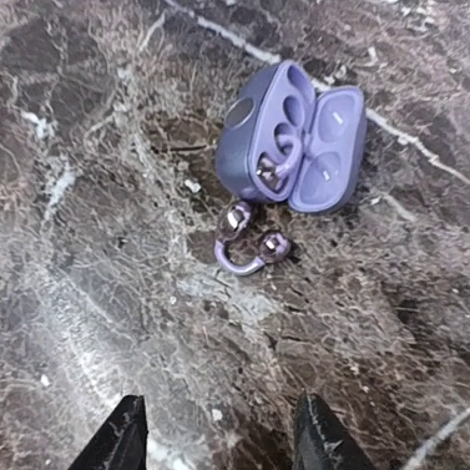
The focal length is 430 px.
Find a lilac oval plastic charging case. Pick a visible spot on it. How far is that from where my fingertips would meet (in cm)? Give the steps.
Where the fingertips would meet: at (220, 415), depth: about 9.4 cm
Lilac oval plastic charging case: at (262, 122), depth: about 15.8 cm
Ahead = object depth - fingertip depth = 15.8 - 9.4 = 6.4 cm
Right of the fingertips: about 1.6 cm
Down from the fingertips: about -8.0 cm
Total distance = sqrt(ahead^2 + right^2 + down^2) = sqrt(6.4^2 + 1.6^2 + (-8.0)^2) = 10.4 cm
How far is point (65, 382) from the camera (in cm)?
15.3
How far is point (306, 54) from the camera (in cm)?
21.7
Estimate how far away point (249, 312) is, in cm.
15.8
